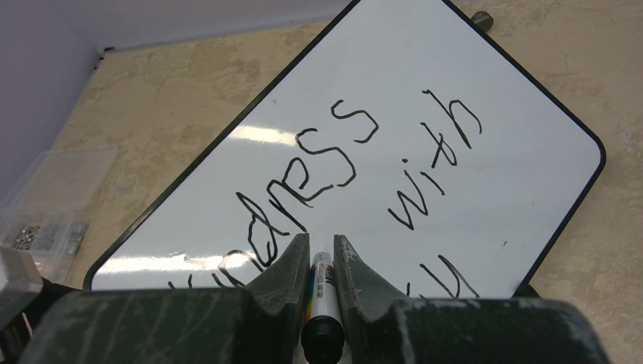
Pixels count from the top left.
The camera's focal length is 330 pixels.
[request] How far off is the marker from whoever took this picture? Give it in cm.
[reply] 10.5 cm.
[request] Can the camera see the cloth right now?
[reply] Nope.
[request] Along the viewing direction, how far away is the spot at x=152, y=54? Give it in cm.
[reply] 71.2 cm.
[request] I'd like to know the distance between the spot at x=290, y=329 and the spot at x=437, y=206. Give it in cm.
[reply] 25.3 cm.
